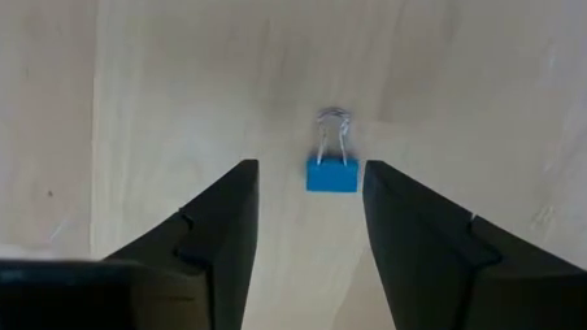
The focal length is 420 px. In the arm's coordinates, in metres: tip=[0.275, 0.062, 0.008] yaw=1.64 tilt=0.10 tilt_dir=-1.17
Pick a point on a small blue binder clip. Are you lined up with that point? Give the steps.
Small blue binder clip: pixel (331, 168)
Where the gripper would land: (313, 138)
Error right in the image ≈ 0.005 m
Error up in the image ≈ -0.009 m
Image right, in the arm's axes = (cos(yaw), sin(yaw)) = (cos(1.64), sin(1.64)) = (-0.069, 0.998)
Image up, in the arm's axes = (-sin(yaw), cos(yaw)) = (-0.998, -0.069)
Move = error right × image right + error up × image up = 0.005 × (-0.069, 0.998) + (-0.009) × (-0.998, -0.069) = (0.009, 0.006) m
Target = tip + move = (0.275, 0.062) + (0.009, 0.006) = (0.284, 0.068) m
Distance to move = √(0.009² + 0.006²) = 0.011 m
Lined up (within 0.02 m)? 0.011 < 0.02, so yes
